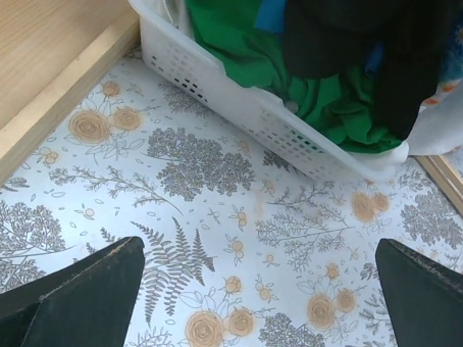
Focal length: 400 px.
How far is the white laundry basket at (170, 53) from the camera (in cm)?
42.6
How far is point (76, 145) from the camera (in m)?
0.397
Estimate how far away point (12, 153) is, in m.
0.327
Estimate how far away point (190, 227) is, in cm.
42.6
